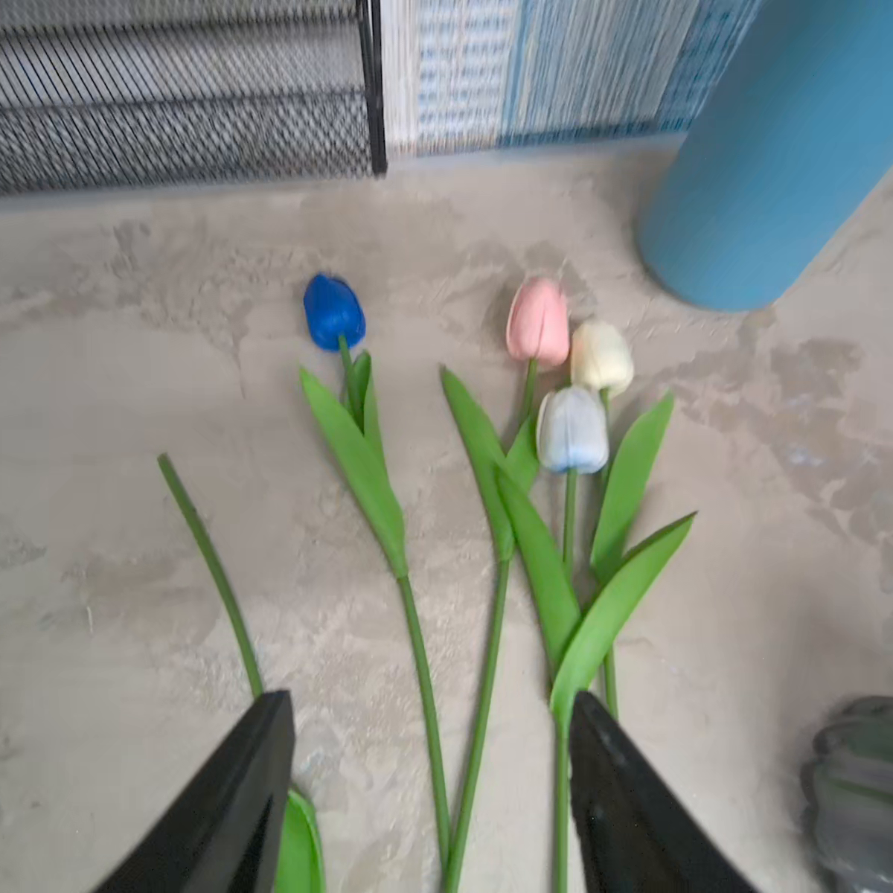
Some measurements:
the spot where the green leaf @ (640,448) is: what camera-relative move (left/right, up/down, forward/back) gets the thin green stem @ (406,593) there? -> Right: 0.125 m, up: 0.066 m, forward: 0.023 m
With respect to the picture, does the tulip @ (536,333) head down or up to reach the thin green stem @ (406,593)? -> Down
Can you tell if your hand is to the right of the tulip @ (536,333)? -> No
